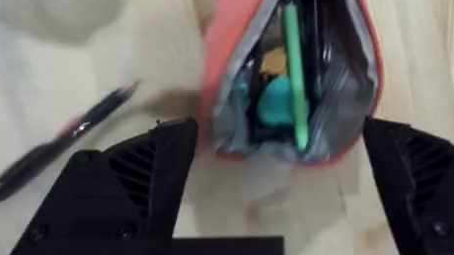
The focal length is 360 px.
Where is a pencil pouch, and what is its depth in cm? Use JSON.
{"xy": [290, 14], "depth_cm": 27.7}
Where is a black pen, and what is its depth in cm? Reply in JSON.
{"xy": [30, 165], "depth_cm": 28.3}
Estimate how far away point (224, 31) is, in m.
0.241
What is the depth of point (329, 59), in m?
0.282
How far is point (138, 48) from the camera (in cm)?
30.0
